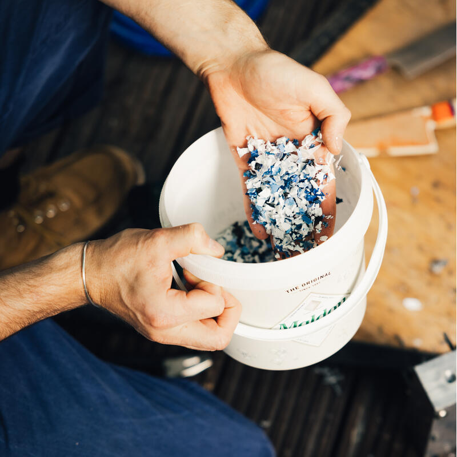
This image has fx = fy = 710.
Edge to edge, how wide is the purple object at (358, 73)?

2.3 cm

From the image, estimate how long the silver bracelet at (84, 274) really is.
A) 3.7 cm B) 5.7 cm

B)

What depth does the camera see the pile of plastic flakes at (287, 189) at?
A) 68.2 cm B) 29.7 cm C) 19.6 cm D) 45.0 cm

A)

How far is the bucket handle at (348, 303) to the silver bracelet at (84, 274)?
A) 24.9 cm B) 11.9 cm C) 2.7 cm D) 5.7 cm

A)

how wide would u say the bucket rim at (284, 265) is
A) 8.1 cm B) 1.9 cm C) 3.9 cm D) 16.6 cm

D)

